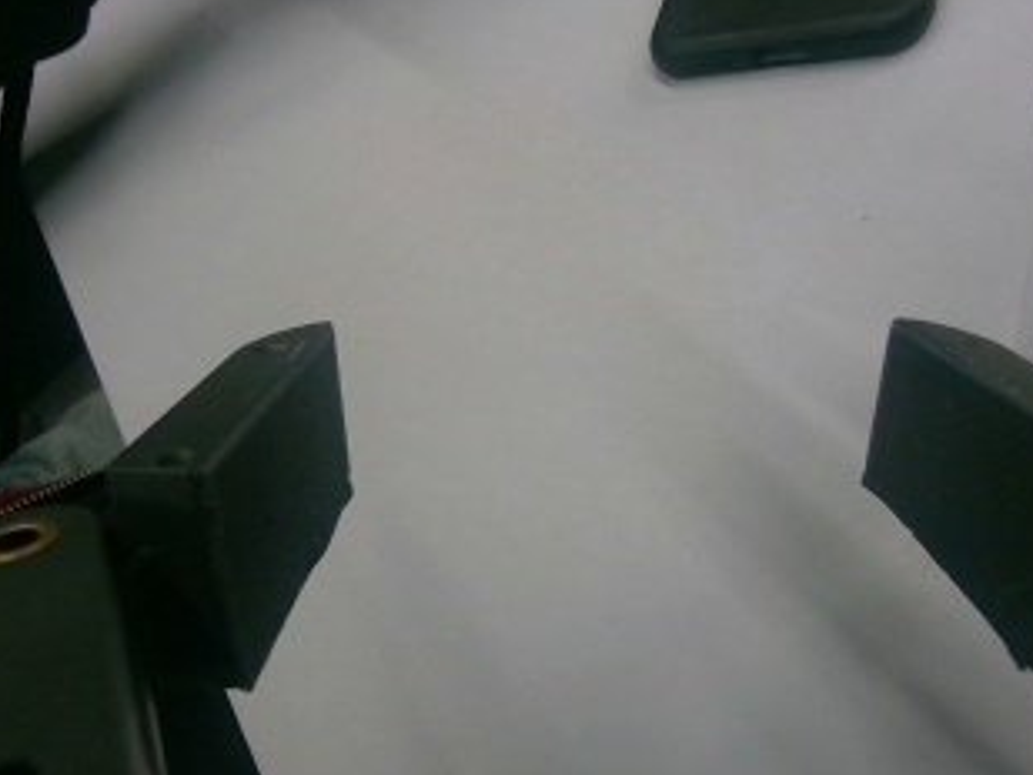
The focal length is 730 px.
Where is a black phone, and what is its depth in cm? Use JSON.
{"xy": [737, 25], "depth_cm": 20.5}
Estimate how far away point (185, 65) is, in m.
0.374
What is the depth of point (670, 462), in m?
0.159
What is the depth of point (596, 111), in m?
0.226
